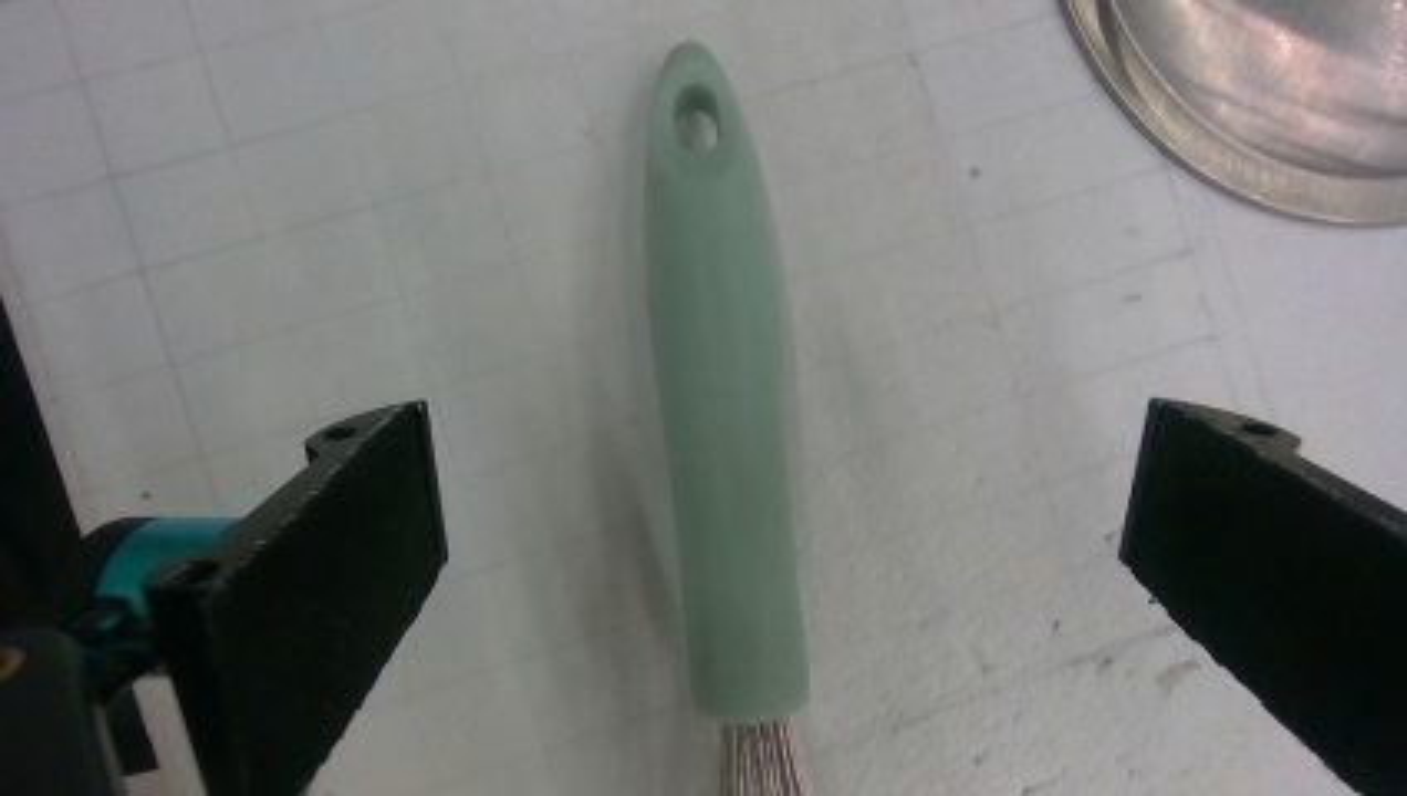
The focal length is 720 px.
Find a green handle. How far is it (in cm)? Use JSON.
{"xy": [711, 243], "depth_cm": 14.4}
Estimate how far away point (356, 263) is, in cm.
14.6
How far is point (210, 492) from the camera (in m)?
0.14
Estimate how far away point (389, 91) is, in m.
0.15
